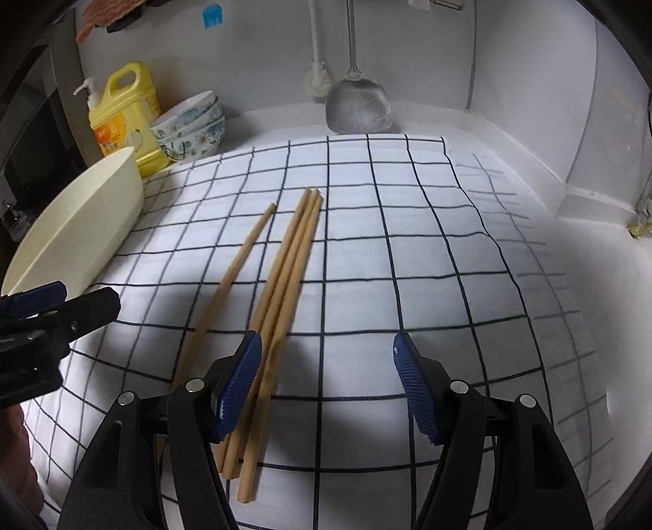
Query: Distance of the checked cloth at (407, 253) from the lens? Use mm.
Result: Approximately 178 mm.
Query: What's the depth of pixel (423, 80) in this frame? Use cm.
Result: Close to 31.3 cm.
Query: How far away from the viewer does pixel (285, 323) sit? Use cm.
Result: Estimated at 14.9 cm.
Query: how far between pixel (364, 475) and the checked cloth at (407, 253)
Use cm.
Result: Somewhere around 14.8 cm.
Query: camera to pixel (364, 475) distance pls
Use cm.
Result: 9.4 cm.
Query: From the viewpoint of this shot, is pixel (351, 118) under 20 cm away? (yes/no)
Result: no
